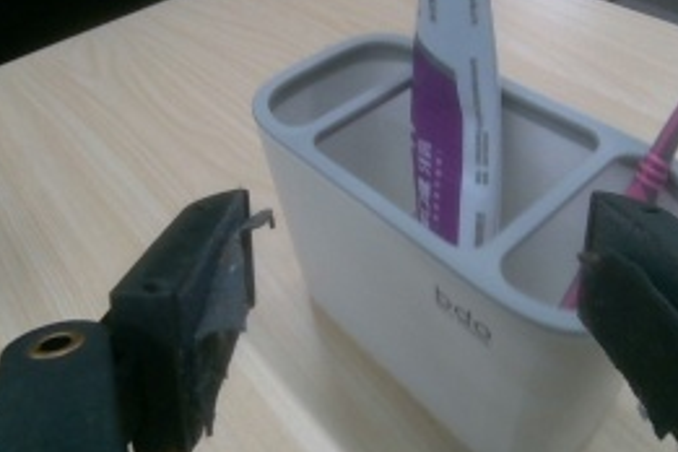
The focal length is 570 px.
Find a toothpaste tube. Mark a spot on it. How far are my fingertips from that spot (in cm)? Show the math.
Where the fingertips would meet: pixel (409, 222), depth ≈ 11.2 cm
Toothpaste tube: pixel (455, 87), depth ≈ 18.8 cm
Ahead = object depth − fingertip depth = 18.8 − 11.2 = 7.6 cm
Right of the fingertips ≈ 2.1 cm
Down from the fingertips ≈ -4.1 cm
Straight-line distance = √(ahead² + right² + down²) = √(7.6² + 2.1² + (-4.1)²) = 8.9 cm
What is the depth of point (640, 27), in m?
0.435
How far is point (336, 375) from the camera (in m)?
0.249
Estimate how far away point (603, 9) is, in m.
0.457
